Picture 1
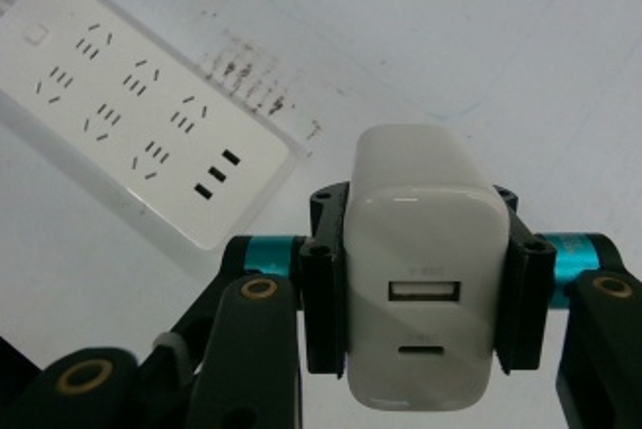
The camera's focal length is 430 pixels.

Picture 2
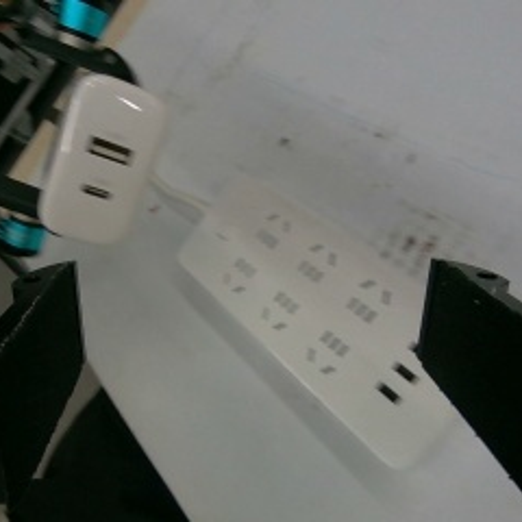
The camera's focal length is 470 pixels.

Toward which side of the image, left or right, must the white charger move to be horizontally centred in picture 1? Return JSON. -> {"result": "left"}
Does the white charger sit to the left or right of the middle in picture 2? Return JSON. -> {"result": "left"}
